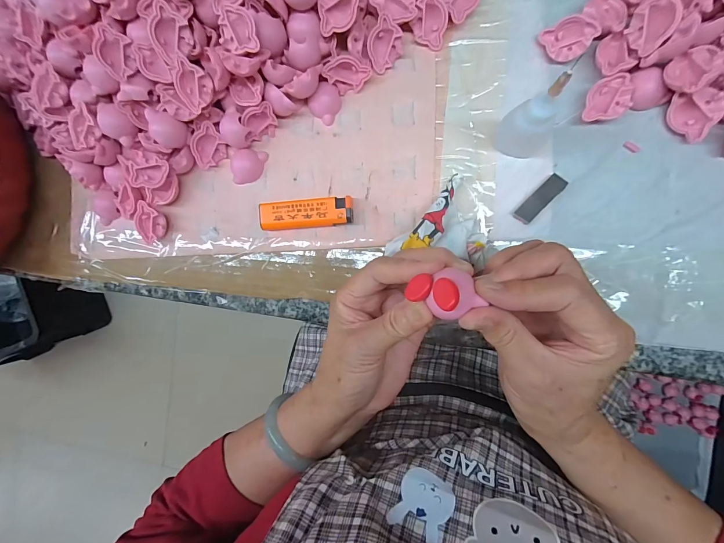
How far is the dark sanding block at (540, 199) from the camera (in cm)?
25.5
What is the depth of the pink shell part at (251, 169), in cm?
29.6
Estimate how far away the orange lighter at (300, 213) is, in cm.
28.5
